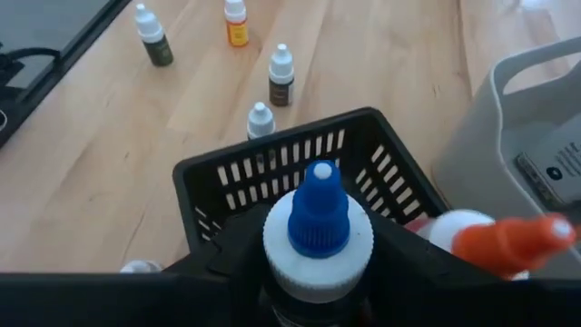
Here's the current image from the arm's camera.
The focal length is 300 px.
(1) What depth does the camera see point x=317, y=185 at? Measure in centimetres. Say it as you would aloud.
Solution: seven centimetres
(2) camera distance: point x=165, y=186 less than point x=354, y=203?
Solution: no
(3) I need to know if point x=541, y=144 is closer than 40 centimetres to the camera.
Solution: yes
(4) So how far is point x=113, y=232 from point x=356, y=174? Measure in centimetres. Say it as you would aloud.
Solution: fifteen centimetres
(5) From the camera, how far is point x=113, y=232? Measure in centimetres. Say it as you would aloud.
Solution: eighteen centimetres
